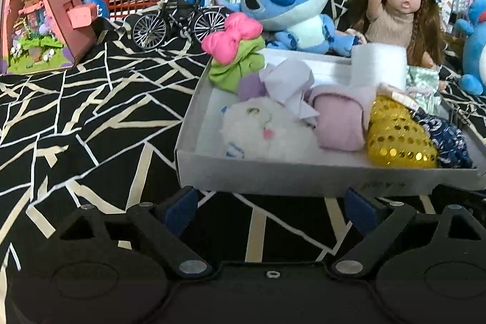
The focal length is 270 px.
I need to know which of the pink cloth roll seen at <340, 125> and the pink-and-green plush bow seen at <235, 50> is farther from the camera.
the pink-and-green plush bow
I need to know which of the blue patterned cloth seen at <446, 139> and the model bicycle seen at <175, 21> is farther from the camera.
the model bicycle
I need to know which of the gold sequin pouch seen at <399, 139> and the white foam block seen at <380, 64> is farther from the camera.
the white foam block
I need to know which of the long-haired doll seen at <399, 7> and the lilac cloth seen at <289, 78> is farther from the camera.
the long-haired doll
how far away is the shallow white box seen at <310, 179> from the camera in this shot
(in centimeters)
18.1 centimeters
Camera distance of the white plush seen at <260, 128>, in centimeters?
18.9 centimeters
